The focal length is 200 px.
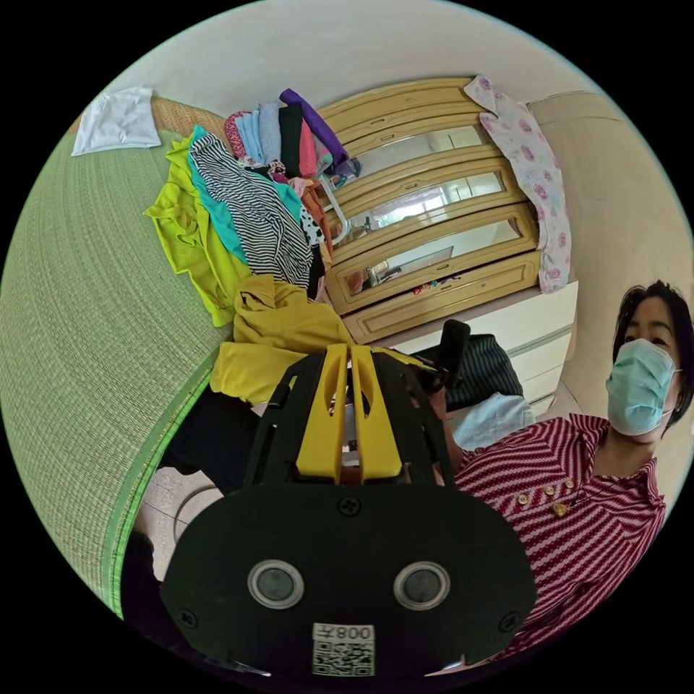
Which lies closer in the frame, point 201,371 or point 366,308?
point 201,371

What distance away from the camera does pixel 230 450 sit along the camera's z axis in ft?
0.941

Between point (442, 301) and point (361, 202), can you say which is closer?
point (361, 202)

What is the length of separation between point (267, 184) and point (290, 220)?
135 mm

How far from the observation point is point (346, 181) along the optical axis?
100.6 cm

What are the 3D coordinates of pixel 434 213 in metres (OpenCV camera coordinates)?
(0.550, -0.919, 1.080)

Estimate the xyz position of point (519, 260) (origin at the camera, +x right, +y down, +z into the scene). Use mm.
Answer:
(1217, -673, 1070)

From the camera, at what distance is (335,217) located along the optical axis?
1.072 metres

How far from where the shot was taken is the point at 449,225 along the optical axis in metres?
1.102

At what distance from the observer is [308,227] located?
26.02 inches

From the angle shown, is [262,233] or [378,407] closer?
[378,407]

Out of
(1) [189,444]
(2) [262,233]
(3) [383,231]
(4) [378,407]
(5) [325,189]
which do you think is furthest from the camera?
(3) [383,231]

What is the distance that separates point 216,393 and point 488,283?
1.667m

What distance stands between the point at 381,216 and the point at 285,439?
1.443 m

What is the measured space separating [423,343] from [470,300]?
0.508m

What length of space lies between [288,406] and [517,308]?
1852mm

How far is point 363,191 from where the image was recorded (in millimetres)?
1031

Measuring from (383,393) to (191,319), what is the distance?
38.7cm

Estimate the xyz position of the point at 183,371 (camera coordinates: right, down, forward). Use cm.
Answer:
(-27.6, 2.9, 26.7)

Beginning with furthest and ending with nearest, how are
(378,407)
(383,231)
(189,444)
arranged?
(383,231)
(189,444)
(378,407)

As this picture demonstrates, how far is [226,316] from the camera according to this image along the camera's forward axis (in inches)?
14.23

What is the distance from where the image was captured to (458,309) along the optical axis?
144.8 cm

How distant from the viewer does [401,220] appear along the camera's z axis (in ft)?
3.733
